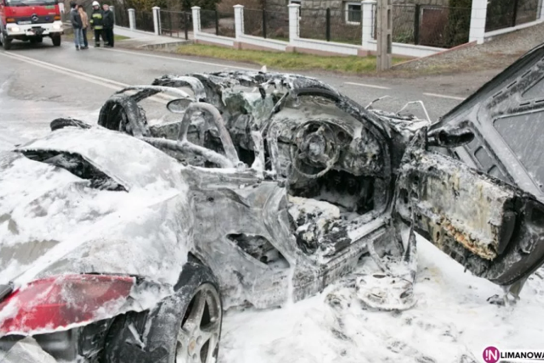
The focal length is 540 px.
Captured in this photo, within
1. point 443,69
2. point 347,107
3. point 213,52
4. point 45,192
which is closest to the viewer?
point 45,192

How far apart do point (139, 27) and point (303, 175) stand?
26.8 m

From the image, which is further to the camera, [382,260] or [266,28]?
[266,28]

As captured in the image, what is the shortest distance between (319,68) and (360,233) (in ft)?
39.9

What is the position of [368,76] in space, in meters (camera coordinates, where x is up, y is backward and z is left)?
(2.69, -13.92, -2.46)

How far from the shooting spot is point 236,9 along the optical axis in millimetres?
21396

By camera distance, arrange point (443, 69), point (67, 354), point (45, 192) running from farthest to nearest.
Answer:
point (443, 69) → point (45, 192) → point (67, 354)

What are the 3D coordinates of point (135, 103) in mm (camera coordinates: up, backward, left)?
(560, -3905, 976)

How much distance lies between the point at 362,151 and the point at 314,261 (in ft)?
3.52

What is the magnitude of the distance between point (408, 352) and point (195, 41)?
22105 millimetres

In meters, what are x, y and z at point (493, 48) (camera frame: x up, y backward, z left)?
(3.66, -14.98, -6.14)

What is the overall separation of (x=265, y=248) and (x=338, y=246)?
640 millimetres

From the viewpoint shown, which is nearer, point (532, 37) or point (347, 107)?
point (347, 107)

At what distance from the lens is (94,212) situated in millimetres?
2718

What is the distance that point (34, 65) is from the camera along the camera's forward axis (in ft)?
58.9

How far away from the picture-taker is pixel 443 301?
12.6 feet

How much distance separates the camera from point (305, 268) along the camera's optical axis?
3.57m

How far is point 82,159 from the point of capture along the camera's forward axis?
3.01 meters

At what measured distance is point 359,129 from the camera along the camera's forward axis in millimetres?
4240

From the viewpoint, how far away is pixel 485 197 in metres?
3.27

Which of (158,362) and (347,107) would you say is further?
(347,107)

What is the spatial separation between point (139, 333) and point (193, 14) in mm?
22873

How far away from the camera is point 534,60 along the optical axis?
3.69 meters
